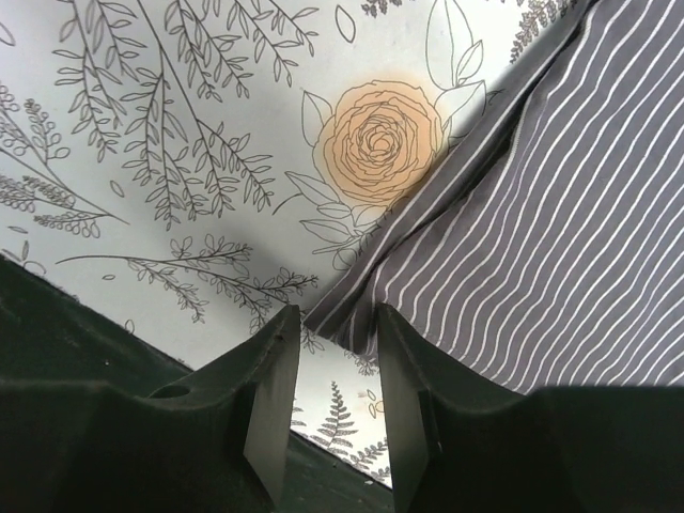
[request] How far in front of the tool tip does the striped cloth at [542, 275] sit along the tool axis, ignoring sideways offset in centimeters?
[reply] 1.8 cm
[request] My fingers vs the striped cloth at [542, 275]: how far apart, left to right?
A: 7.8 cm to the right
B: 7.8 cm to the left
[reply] A: 7.8 cm to the right
